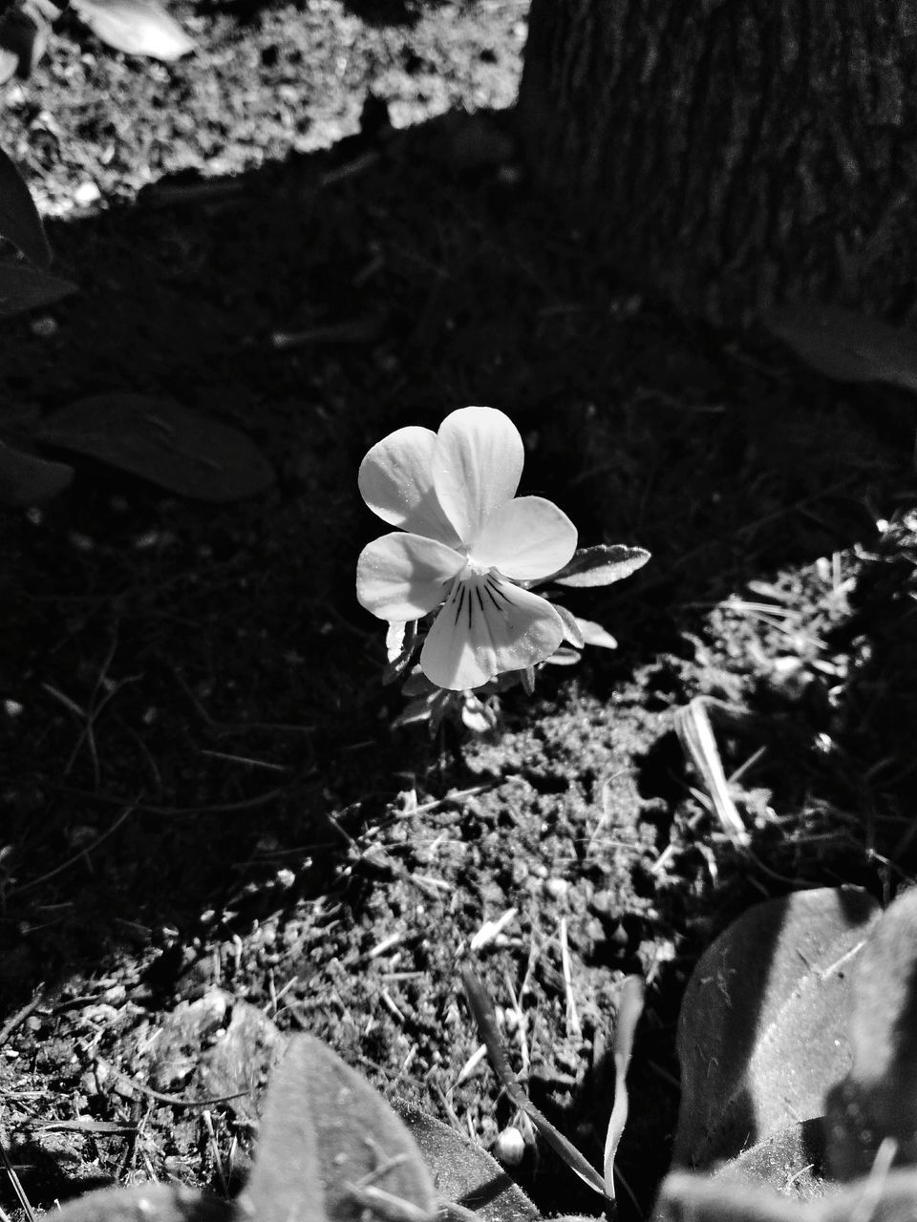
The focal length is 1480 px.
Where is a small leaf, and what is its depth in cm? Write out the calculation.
Location: (768, 1020)
Endpoints: (697, 1166), (832, 887)
Span in pixels = √((832 − 697)² + (1166 − 887)²) = 310 px
Real span ≈ 4.6 cm
Distance = focal length × real span / span in pixels = 1480 × 4.6 / 310 = 22.0 cm
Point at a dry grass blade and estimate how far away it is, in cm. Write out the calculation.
Location: (516, 1087)
Endpoints: (462, 973), (602, 1195)
Span in pixels = √((602 − 462)² + (1195 − 973)²) = 262 px
Real span ≈ 3.8 cm
Distance = focal length × real span / span in pixels = 1480 × 3.8 / 262 = 21.5 cm
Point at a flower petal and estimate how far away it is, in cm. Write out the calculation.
Location: (488, 633)
Endpoints: (420, 660), (553, 607)
Span in pixels = √((553 − 420)² + (660 − 607)²) = 143 px
Real span ≈ 1.9 cm
Distance = focal length × real span / span in pixels = 1480 × 1.9 / 143 = 19.7 cm
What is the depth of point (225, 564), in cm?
25.6
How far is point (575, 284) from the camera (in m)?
0.289
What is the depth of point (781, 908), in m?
0.231
